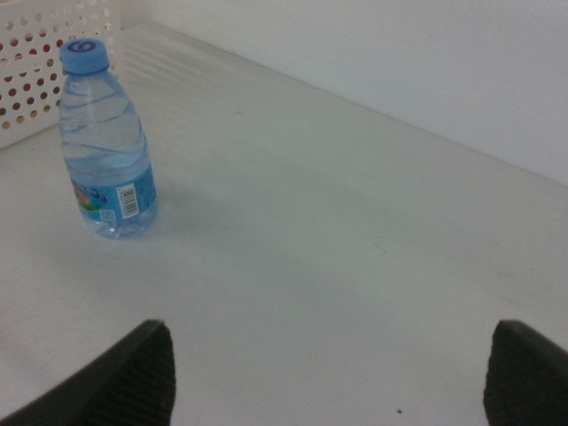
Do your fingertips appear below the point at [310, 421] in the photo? No.
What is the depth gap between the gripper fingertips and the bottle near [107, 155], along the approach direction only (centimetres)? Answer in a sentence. The approach-axis offset between the TCP and the bottle near [107, 155] is 30.0 centimetres.
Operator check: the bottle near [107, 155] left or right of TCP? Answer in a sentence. Horizontally, the bottle near [107, 155] is offset from the gripper to the left.
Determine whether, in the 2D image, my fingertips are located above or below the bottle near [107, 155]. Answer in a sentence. The fingertips appear below the bottle near [107, 155] in the 2D image.
